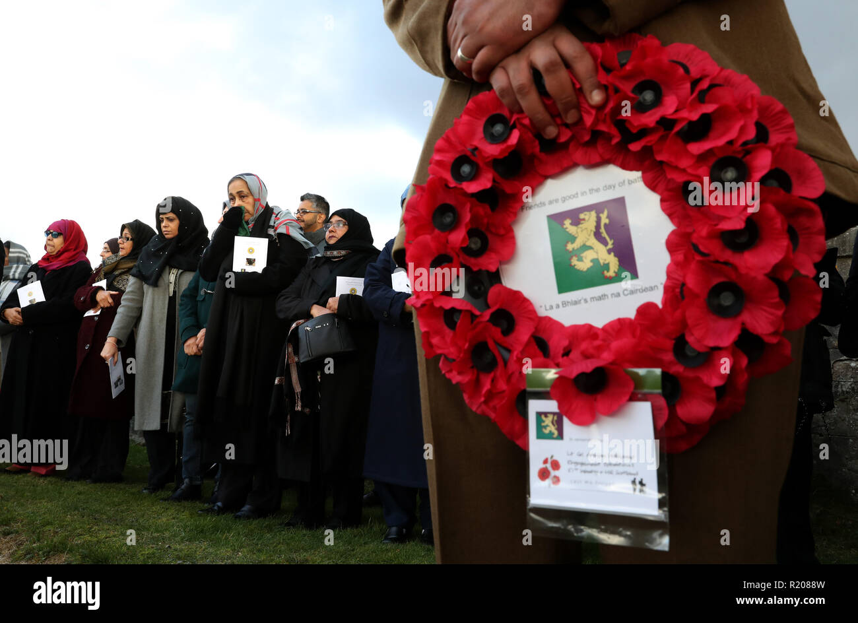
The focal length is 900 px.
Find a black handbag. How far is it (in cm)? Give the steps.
Position in the image: (323, 338)
Endpoints: (297, 345), (348, 332)
Span in pixels = sqrt((348 - 297)^2 + (345 - 332)^2) = 53 px
Actual span: about 25.9 cm
Depth = focal length * actual span / span in pixels = 900 * 25.9 / 53 = 439.8 cm
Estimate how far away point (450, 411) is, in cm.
203.4
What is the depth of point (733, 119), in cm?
188.5
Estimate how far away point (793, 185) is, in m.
1.880
